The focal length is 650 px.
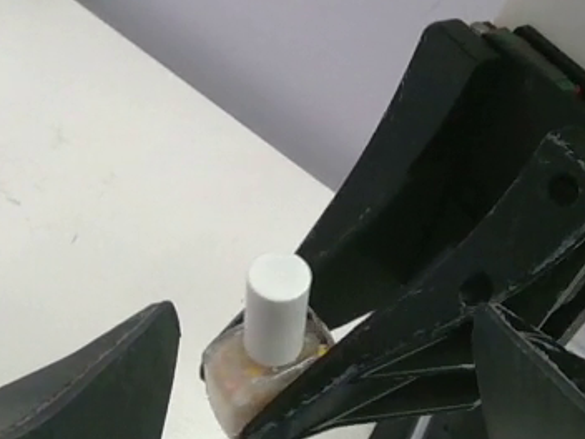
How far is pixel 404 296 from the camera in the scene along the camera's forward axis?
0.570 feet

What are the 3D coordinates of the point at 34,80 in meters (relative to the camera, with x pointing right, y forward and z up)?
(-0.290, 0.756, 0.156)

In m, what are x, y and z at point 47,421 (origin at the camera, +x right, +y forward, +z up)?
(-0.032, 0.085, -0.026)

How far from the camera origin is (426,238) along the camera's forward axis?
20.7cm

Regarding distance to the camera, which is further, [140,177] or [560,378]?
[140,177]

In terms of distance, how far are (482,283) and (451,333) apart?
0.02 meters

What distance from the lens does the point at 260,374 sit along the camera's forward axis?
0.18m

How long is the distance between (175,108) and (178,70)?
0.407ft

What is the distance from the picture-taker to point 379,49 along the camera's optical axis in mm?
754

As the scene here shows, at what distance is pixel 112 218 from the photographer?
678mm

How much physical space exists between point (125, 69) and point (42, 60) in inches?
3.79

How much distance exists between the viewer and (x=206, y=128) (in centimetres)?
81.3

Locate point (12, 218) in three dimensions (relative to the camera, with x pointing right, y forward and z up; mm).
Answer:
(-266, 635, 0)

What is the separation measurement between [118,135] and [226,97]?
196mm

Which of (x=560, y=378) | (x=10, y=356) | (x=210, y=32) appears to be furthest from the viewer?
(x=210, y=32)

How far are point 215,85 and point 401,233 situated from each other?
738mm

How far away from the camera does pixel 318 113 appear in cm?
84.4

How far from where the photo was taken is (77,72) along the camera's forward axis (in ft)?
2.60

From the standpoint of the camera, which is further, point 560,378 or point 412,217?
point 412,217

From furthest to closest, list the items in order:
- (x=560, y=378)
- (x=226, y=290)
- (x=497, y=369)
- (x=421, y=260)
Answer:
(x=226, y=290), (x=421, y=260), (x=497, y=369), (x=560, y=378)

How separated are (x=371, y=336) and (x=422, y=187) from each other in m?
0.05

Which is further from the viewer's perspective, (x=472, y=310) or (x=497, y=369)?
(x=472, y=310)

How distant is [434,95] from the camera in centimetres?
17.7
